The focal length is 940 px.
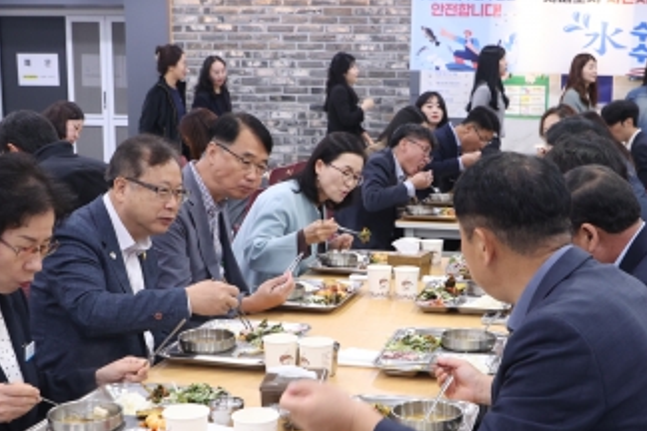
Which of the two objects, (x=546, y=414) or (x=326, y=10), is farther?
(x=326, y=10)

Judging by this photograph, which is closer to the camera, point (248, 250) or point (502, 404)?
point (502, 404)

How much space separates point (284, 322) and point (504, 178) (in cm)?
141

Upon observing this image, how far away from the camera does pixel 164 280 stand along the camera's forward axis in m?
2.99

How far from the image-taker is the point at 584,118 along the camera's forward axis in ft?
15.0

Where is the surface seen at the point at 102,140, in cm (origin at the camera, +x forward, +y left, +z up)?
(1116, 252, 85)

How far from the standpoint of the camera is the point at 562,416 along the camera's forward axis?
4.76 ft

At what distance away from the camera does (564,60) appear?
9021 millimetres

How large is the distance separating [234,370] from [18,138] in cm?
254

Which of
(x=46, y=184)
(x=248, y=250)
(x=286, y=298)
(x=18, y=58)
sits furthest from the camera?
(x=18, y=58)

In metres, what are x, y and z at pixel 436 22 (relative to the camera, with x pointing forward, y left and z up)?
(9.28, -1.10, 1.87)

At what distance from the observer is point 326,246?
15.0ft

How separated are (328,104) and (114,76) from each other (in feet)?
13.1

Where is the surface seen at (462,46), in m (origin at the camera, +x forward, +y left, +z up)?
(9.23, -1.35, 1.64)

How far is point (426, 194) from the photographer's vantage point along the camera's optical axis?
19.8 ft

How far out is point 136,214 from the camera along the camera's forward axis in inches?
104

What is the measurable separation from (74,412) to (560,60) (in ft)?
25.6

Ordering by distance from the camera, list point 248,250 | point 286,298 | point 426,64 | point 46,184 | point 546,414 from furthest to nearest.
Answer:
point 426,64, point 248,250, point 286,298, point 46,184, point 546,414

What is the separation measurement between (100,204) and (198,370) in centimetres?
56

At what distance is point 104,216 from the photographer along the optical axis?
8.74ft

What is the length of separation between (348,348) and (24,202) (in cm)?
99

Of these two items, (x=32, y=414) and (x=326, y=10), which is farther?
(x=326, y=10)

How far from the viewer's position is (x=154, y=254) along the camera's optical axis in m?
3.00
